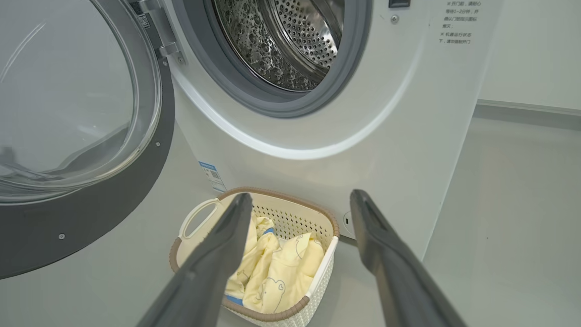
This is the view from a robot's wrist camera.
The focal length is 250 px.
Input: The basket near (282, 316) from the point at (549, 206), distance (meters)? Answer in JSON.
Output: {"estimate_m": 0.642}
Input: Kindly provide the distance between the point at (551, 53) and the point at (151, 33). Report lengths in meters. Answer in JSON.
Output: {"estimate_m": 0.969}
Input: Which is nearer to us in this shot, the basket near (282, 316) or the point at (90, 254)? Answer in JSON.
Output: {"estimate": "basket near (282, 316)"}
